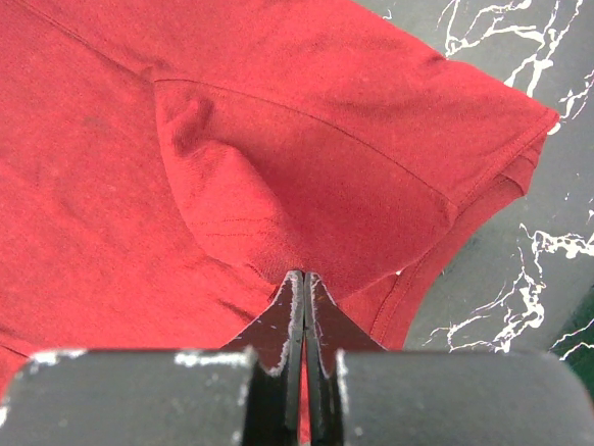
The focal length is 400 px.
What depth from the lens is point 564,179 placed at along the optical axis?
28.2 centimetres

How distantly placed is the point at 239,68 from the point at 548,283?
26.7 centimetres

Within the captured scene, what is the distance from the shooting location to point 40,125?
0.273 meters

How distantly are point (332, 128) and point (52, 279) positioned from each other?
0.219 metres

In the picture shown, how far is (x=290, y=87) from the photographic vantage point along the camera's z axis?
0.264m

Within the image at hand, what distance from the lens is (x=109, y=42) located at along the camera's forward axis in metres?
0.268

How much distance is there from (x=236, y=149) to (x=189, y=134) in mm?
32

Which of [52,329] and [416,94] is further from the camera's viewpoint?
[52,329]

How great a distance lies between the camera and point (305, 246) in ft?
0.775

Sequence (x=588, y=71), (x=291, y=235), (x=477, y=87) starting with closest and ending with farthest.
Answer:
1. (x=291, y=235)
2. (x=477, y=87)
3. (x=588, y=71)

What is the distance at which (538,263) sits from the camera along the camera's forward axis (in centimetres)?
28.4

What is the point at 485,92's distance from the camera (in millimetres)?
254

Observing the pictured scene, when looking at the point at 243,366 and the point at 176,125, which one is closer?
the point at 243,366

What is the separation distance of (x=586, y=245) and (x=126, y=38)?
353 mm

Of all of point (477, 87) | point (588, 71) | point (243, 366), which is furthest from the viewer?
point (588, 71)

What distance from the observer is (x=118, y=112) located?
27.3 cm

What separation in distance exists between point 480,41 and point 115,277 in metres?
0.303

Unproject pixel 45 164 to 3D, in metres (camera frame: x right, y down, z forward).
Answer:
(-0.171, -0.039, 0.275)

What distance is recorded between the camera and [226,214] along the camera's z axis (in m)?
0.232

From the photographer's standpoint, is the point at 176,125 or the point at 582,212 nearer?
the point at 176,125

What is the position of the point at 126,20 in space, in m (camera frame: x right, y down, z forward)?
(-0.112, -0.132, 0.264)

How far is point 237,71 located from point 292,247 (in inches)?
5.02

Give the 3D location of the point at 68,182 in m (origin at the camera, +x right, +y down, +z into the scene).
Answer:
(-0.156, -0.028, 0.276)
